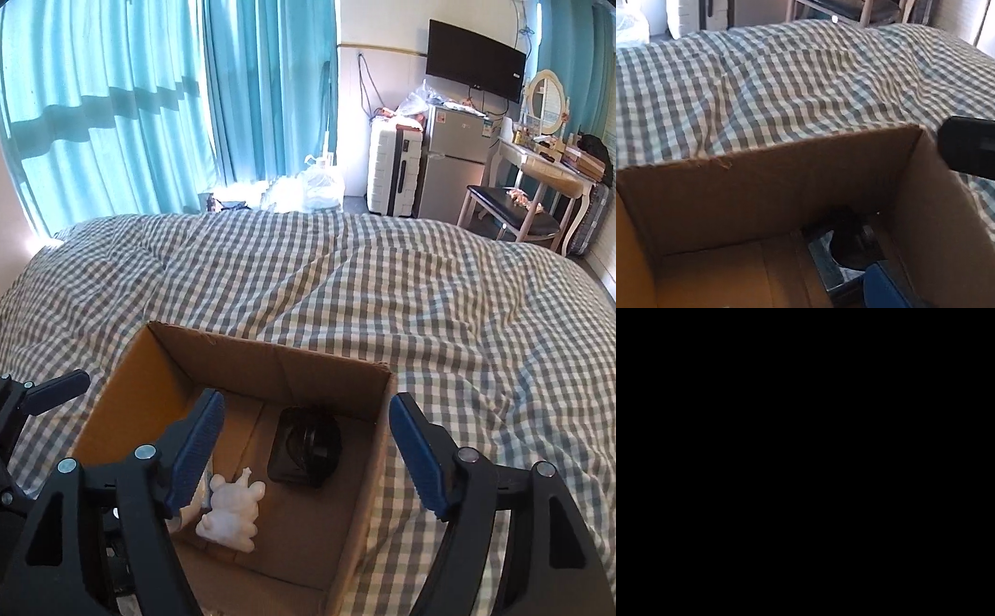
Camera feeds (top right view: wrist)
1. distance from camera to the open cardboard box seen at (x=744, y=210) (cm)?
Approximately 24.7cm.
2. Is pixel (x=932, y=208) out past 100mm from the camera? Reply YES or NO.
YES.
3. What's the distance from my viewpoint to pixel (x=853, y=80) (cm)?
Approximately 47.7cm.
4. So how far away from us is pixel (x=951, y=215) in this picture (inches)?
Approximately 8.8in.
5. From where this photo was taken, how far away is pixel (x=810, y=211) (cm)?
Approximately 27.5cm.
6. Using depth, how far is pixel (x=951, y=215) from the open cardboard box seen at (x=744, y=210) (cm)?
Approximately 14.8cm.
